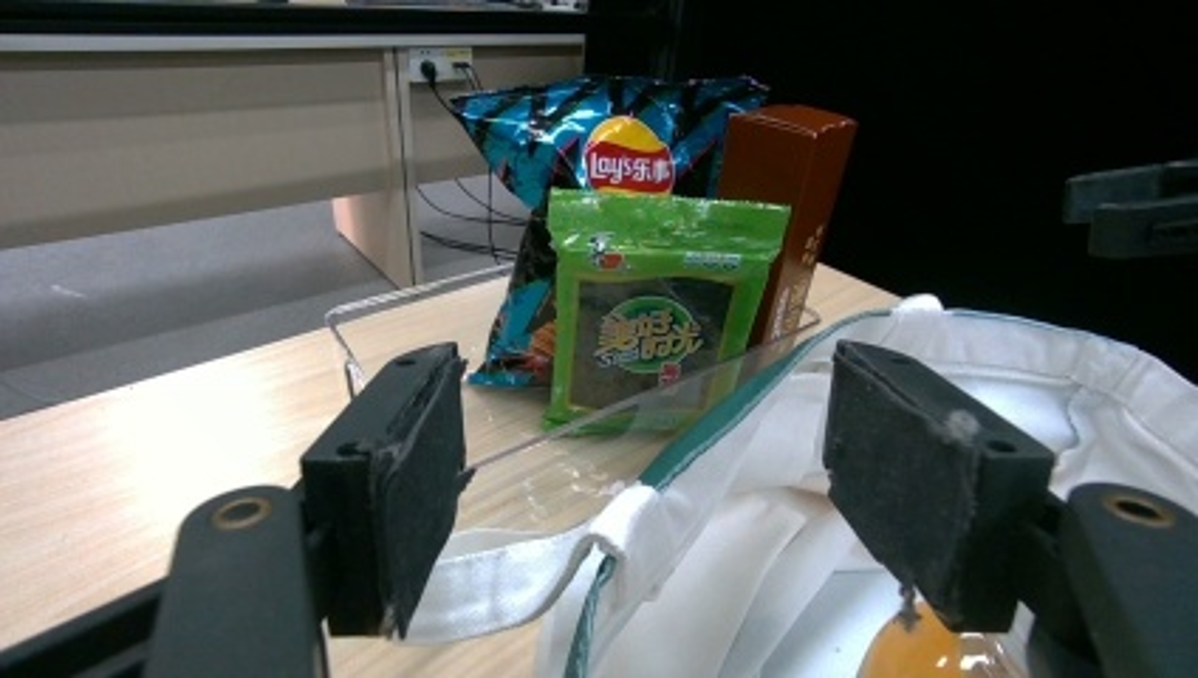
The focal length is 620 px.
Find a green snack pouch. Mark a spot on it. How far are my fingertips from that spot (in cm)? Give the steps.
Where the fingertips would meet: pixel (651, 380), depth ≈ 11.4 cm
Green snack pouch: pixel (656, 314), depth ≈ 32.6 cm
Forward = object depth - fingertip depth = 32.6 - 11.4 = 21.2 cm
Right of the fingertips ≈ 2.1 cm
Down from the fingertips ≈ -2.1 cm
Straight-line distance = √(forward² + right² + down²) = √(21.2² + 2.1² + (-2.1)²) = 21.4 cm
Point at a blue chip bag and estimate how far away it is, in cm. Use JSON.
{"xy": [594, 156], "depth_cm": 32.6}
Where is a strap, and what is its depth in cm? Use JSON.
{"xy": [521, 574], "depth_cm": 17.9}
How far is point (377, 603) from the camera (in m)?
0.073
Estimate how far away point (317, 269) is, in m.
1.835
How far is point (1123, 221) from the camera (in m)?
0.267
